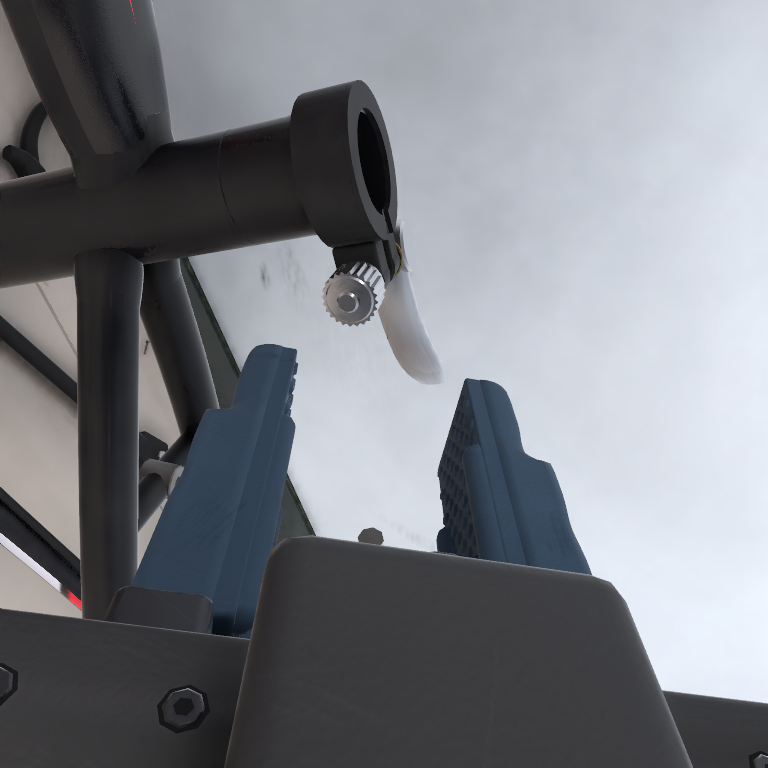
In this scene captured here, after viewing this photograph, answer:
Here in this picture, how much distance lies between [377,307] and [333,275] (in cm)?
1.5

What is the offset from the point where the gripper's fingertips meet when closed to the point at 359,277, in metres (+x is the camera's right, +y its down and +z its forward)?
(-0.003, -0.035, 0.013)

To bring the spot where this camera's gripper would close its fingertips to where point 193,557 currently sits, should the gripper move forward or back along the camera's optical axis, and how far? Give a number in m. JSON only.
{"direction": "back", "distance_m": 0.068}

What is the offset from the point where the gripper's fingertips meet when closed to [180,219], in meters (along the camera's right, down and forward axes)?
(-0.054, -0.053, 0.025)

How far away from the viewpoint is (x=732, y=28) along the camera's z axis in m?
0.491

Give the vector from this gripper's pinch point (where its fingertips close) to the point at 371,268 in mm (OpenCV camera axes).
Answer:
(0, -38, 20)

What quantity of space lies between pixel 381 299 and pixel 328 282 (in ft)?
0.051

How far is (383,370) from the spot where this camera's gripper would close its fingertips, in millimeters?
533

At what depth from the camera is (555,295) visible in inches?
24.09

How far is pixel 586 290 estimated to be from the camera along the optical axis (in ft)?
1.979

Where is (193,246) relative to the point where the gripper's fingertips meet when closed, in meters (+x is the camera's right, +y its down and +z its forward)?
(-0.053, -0.047, 0.033)

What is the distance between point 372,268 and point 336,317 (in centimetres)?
1.7

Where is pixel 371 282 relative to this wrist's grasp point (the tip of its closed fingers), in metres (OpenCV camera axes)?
(0.000, -0.034, 0.015)

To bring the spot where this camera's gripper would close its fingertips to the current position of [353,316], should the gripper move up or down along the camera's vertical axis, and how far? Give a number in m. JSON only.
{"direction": "up", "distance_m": 0.025}

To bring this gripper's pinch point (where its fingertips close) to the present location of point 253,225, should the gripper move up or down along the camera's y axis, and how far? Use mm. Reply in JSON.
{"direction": "up", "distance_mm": 50}

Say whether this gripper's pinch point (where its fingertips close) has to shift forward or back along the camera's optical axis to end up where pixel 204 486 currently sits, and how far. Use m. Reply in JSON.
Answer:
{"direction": "back", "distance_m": 0.055}

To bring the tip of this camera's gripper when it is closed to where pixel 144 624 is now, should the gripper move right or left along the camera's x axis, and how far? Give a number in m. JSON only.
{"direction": "left", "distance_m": 0.026}

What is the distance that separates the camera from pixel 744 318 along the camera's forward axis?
0.581m

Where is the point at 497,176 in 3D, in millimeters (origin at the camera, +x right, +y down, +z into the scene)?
(100, -183, 578)

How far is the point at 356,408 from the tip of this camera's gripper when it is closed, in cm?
56.2
